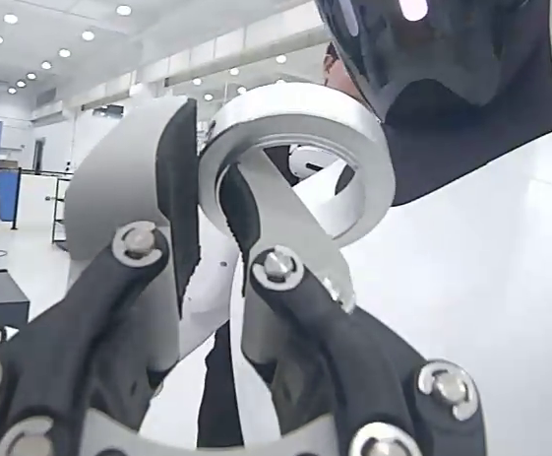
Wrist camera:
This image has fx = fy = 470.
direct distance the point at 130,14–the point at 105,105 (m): 2.0
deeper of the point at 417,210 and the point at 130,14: point at 130,14
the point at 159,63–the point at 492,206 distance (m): 9.5
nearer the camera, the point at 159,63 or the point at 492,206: point at 492,206
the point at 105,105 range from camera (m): 8.3
